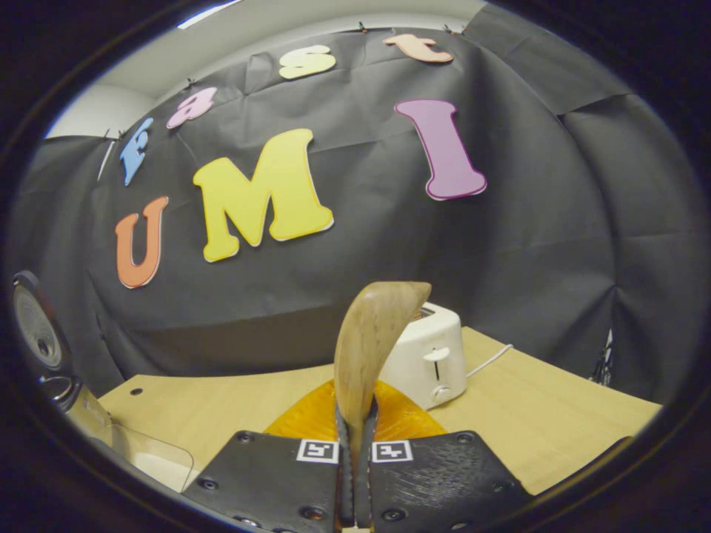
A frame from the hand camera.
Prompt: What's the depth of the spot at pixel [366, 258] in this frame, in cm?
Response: 51.2 centimetres.

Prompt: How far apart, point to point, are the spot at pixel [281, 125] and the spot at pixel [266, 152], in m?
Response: 0.102 metres.

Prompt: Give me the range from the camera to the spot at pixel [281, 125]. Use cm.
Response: 52.4 centimetres.

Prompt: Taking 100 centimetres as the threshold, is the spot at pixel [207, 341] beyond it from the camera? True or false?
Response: False.

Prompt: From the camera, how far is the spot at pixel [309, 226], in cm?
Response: 51.2 centimetres.

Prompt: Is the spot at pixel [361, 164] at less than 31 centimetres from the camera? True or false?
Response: False.

